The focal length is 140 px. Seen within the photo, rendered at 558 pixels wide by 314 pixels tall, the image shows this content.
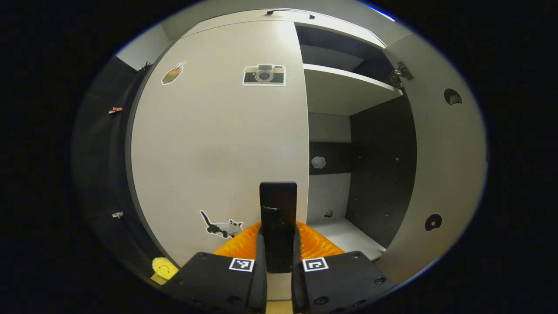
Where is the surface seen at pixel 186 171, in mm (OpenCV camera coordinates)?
(-107, 16, 138)

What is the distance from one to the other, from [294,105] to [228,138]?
0.263 ft

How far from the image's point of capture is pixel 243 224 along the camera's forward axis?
14.6cm

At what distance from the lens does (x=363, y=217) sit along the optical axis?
36.3 cm

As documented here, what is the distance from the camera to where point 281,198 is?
0.110 m

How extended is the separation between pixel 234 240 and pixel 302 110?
0.523 feet

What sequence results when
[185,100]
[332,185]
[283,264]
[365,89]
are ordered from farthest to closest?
[332,185], [365,89], [185,100], [283,264]

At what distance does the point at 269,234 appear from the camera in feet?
0.358

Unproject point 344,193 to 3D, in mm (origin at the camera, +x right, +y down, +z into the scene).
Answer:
(249, 147, 465)

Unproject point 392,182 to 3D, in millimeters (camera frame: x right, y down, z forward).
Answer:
(280, 66, 254)

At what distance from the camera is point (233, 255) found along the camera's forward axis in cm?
7.1

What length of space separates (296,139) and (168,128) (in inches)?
6.26

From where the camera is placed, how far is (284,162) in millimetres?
144

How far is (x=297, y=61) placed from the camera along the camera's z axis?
13.8 centimetres

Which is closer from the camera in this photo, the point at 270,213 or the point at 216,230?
the point at 270,213

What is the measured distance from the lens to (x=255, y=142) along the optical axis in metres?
0.141

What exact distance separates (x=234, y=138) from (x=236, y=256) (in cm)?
12.3

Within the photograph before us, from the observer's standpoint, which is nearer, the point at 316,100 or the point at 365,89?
the point at 365,89

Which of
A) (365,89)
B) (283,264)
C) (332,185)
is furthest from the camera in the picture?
(332,185)

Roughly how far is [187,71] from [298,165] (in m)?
0.213

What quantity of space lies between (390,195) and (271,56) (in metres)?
0.404

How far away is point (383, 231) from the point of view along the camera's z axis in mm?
247
